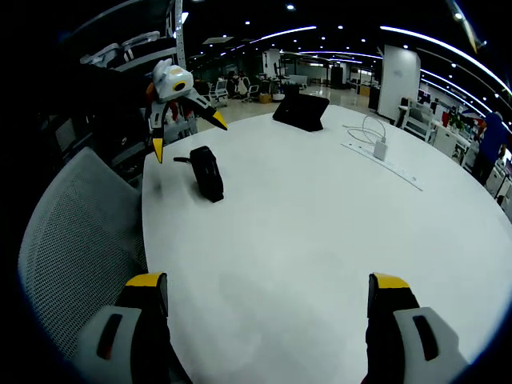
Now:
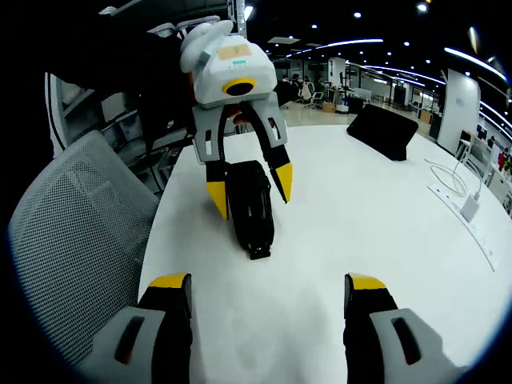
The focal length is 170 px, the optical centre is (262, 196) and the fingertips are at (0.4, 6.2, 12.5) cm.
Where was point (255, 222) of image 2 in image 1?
[211, 178]
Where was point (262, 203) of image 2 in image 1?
[212, 165]
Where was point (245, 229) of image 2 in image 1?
[205, 184]
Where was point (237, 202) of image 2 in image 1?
[198, 166]
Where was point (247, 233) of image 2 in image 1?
[208, 186]
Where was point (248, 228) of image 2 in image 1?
[207, 183]
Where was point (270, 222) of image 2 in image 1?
[219, 179]
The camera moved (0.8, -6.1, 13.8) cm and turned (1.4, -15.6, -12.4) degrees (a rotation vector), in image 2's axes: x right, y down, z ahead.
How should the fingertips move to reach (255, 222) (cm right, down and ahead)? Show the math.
In image 1: (211, 178)
Lens distortion: small
Corrected for the turn = (211, 178) rotated by (-1.4, 15.6, 12.4) degrees = (263, 178)
Parallax in y = 178 − 222 = -44 px
Pixels from centre = 178 − 196 = -18 px
Depth = (focal length × move down − pixels from centre × move ahead) / parallax = (170 × (-6.1) − (-18) × 13.8) / (-44) = (-1037 − (-248.4)) / (-44) = -788.6 / (-44) = 17.9 cm
Right of the camera = (x − centre x) × depth / focal length = (255 − 262) × 17.9 / 170 = -0.7 cm
Down from the camera = (y − centre y) × depth / focal length = (222 − 196) × 17.9 / 170 = 2.7 cm
Offset = (right, down, depth) − fingertips = (-0.7, 2.7, 17.9) − (0.4, 6.2, 12.5) = (-1.1, -3.5, 5.4) cm
Is that point where the fingertips would close? no
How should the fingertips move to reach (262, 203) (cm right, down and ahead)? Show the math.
In image 1: (212, 165)
Lens distortion: too large to triangulate
Depth ≈ 17.0 cm
Right of the camera = (x − centre x) × depth / focal length = (262 − 262) × 17.0 / 170 = 0.0 cm
Down from the camera = (y − centre y) × depth / focal length = (203 − 196) × 17.0 / 170 = 0.7 cm
Offset = (right, down, depth) − fingertips = (0.0, 0.7, 17.0) − (0.4, 6.2, 12.5) = (-0.4, -5.5, 4.5) cm
Is that point where the fingertips would close? no
